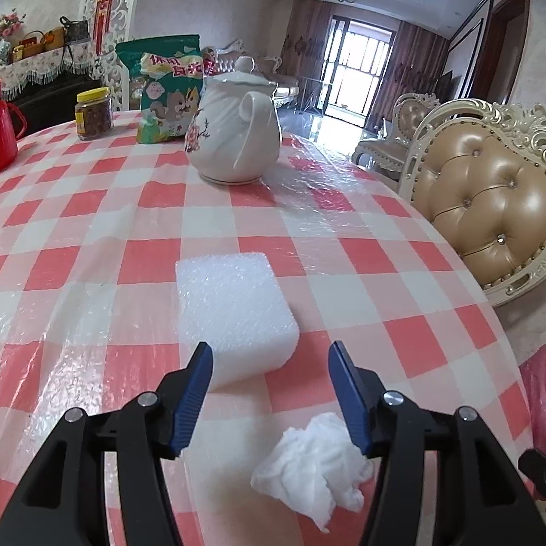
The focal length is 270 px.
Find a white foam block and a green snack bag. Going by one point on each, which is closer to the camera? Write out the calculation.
White foam block: pixel (236, 310), depth ≈ 13.9 cm
Green snack bag: pixel (169, 94), depth ≈ 33.9 cm
Depths: 13.9 < 33.9
Answer: white foam block
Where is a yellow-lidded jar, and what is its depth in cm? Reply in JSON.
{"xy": [93, 114], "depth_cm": 37.0}
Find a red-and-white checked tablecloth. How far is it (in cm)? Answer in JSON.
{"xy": [56, 267], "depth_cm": 19.3}
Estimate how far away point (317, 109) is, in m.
4.523
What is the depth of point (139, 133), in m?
0.387
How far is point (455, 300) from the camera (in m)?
0.258
